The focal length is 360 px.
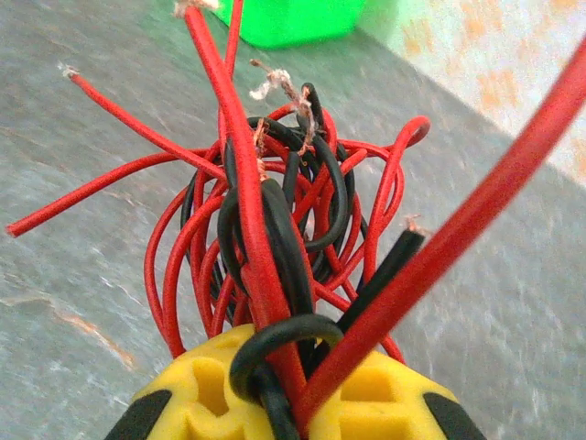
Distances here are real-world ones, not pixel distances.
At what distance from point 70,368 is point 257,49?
419mm

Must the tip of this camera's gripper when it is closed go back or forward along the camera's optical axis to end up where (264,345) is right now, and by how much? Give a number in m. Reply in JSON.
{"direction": "back", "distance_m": 0.034}

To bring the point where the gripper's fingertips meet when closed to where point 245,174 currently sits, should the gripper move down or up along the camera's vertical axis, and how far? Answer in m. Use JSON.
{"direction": "up", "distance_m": 0.043}

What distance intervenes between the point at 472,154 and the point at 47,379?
0.449 m

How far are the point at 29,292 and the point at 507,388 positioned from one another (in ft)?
1.077

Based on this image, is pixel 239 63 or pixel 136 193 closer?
pixel 136 193

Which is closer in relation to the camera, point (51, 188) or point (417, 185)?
point (51, 188)

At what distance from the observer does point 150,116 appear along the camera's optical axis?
350 mm

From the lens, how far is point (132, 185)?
0.963 feet

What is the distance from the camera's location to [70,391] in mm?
196

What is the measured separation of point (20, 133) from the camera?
0.303 meters

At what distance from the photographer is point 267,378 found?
62 millimetres

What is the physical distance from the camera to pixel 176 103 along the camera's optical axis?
1.216 ft

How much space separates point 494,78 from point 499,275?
291 millimetres

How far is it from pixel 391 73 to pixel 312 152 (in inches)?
18.00

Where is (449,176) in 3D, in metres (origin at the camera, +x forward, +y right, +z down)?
(0.391, 0.167, -0.044)

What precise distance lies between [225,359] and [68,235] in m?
0.235

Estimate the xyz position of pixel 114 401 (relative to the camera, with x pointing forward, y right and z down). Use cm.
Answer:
(19.8, -10.1, 10.3)

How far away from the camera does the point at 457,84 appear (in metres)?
0.508

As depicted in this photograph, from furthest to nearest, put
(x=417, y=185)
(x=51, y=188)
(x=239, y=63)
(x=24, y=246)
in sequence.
(x=239, y=63) > (x=417, y=185) > (x=51, y=188) > (x=24, y=246)

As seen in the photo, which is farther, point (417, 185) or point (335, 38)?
point (335, 38)

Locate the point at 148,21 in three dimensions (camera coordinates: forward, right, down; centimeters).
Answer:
(46.4, -19.3, -25.5)

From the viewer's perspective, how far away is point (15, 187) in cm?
26.9

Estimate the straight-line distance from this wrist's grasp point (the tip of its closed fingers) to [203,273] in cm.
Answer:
4.4

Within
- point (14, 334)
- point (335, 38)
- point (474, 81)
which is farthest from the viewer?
point (335, 38)

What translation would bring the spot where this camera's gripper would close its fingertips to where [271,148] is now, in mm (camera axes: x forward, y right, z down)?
(30, -9, -59)

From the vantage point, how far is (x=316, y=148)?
11.4 cm
